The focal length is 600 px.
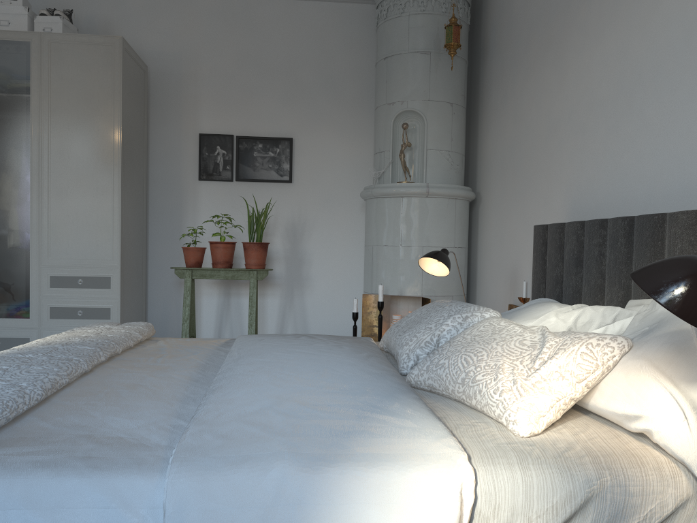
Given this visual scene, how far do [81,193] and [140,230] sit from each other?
0.57m

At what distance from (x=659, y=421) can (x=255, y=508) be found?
812 mm

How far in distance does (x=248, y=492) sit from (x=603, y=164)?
2.02m

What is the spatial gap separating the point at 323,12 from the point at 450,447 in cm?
404

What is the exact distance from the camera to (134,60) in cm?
394

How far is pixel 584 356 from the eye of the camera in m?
1.37

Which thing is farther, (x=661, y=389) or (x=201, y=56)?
(x=201, y=56)

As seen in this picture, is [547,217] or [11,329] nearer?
[547,217]

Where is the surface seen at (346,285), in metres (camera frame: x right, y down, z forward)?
(-0.02, 0.10, 4.57)

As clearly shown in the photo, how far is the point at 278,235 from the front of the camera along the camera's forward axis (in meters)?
4.51

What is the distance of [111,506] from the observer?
1.02 meters

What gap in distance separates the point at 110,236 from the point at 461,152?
90.2 inches

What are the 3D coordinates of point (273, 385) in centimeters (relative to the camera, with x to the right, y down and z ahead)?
(-18, 27, 142)

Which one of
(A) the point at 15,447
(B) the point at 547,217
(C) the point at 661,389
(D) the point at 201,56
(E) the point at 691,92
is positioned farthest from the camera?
(D) the point at 201,56

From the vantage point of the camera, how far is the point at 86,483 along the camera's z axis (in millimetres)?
1033

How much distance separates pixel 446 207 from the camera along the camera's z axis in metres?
3.84

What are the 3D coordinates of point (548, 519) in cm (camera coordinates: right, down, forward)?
(36, 44, 108)

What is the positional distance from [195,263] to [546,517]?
323cm

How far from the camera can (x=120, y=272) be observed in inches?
146

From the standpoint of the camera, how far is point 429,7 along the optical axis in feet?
12.5

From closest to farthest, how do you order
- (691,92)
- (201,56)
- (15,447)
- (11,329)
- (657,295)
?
(657,295) → (15,447) → (691,92) → (11,329) → (201,56)

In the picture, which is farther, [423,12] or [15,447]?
[423,12]

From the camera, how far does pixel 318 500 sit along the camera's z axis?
1031mm
